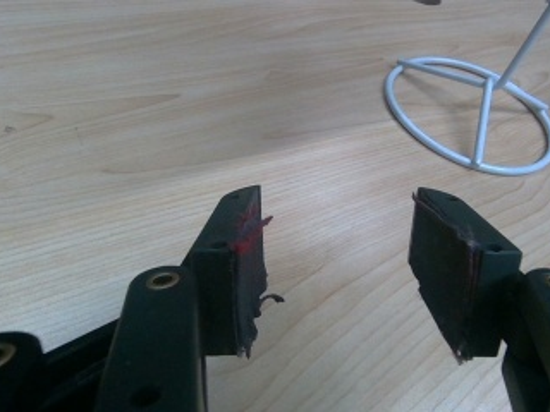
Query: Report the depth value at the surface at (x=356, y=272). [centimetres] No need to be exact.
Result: 18
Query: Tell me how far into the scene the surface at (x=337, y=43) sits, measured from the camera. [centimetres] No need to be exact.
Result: 32
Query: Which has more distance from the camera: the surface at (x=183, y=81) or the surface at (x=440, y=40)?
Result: surface at (x=440, y=40)
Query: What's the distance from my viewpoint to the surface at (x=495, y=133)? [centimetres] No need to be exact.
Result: 27
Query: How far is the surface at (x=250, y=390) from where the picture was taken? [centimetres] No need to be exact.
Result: 14
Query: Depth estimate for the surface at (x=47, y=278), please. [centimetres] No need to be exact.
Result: 16
